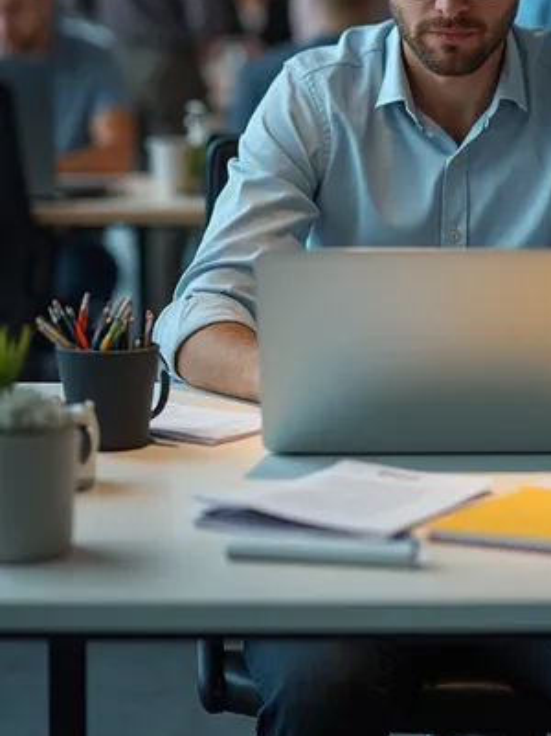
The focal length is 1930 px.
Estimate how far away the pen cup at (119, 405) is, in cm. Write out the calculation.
Edge pixels: (63, 392), (169, 392)
Actual size ~ 10.2 cm
Size in the image = 169 - 63 = 106 px
Distance from the camera = focal length * actual size / size in the image = 1930 * 10.2 / 106 = 185.7 cm
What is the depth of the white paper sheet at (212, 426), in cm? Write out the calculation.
Edge pixels: (151, 421), (259, 431)
Actual size ~ 11.1 cm
Size in the image = sqrt((259 - 151)**2 + (431 - 421)**2) = 108 px
Distance from the camera = focal length * actual size / size in the image = 1930 * 11.1 / 108 = 198.4 cm
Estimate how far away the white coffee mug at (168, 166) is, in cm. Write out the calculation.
Edge pixels: (168, 136), (168, 196)
Actual size ~ 13.9 cm
Size in the image = 196 - 136 = 60 px
Distance from the camera = focal length * actual size / size in the image = 1930 * 13.9 / 60 = 447.1 cm
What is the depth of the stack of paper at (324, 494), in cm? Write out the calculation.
Edge pixels: (195, 519), (489, 488)
Actual size ~ 24.7 cm
Size in the image = sqrt((489 - 195)**2 + (519 - 488)**2) = 296 px
Distance from the camera = focal length * actual size / size in the image = 1930 * 24.7 / 296 = 161.1 cm
